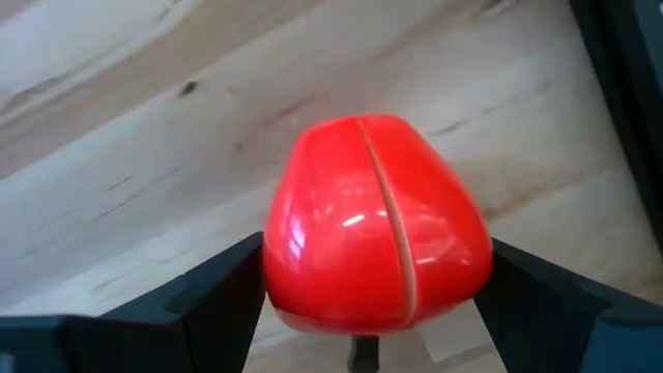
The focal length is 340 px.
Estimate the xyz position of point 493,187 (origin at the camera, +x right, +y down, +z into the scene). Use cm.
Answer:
(5.4, 0.0, 11.5)

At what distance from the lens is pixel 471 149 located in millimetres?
113

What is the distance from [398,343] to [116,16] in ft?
0.501

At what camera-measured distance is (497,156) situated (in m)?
0.113

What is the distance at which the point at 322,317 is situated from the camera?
0.074m

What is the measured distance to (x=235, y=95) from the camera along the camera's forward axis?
114 millimetres

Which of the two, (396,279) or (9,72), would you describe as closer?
(396,279)

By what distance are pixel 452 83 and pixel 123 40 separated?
0.112m

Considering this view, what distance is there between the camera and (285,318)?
0.083m

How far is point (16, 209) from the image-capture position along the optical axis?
127 millimetres

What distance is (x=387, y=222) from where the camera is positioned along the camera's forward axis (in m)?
0.073

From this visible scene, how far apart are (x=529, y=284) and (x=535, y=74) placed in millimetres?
71

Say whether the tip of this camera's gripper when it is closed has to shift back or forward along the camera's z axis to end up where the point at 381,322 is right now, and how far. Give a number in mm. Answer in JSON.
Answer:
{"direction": "back", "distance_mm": 36}

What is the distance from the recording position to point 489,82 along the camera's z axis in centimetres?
10.9

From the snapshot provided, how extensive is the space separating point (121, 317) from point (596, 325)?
3.19 inches

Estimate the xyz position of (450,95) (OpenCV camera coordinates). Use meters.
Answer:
(0.037, -0.030, 0.110)

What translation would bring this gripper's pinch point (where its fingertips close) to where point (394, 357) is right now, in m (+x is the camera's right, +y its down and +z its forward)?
(0.011, 0.047, 0.018)

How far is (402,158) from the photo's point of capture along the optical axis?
81mm

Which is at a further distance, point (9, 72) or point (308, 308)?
point (9, 72)

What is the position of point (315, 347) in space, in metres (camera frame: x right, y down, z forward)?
(-0.008, 0.062, 0.129)

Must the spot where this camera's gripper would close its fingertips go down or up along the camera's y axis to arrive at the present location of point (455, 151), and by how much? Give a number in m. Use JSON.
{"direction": "up", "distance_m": 0.030}

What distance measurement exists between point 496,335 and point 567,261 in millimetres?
52

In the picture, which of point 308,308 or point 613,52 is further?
point 613,52

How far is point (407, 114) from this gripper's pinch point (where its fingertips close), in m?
0.045

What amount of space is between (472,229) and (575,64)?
72mm
